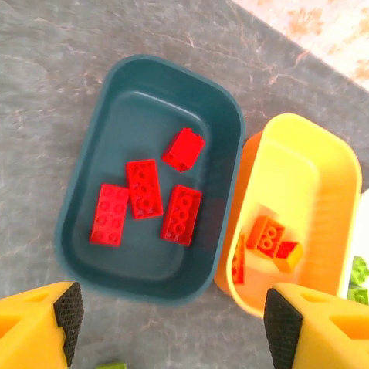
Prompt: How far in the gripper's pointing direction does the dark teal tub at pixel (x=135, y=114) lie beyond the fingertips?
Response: 301 mm more.

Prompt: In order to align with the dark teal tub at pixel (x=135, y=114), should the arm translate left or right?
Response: Hmm, left.

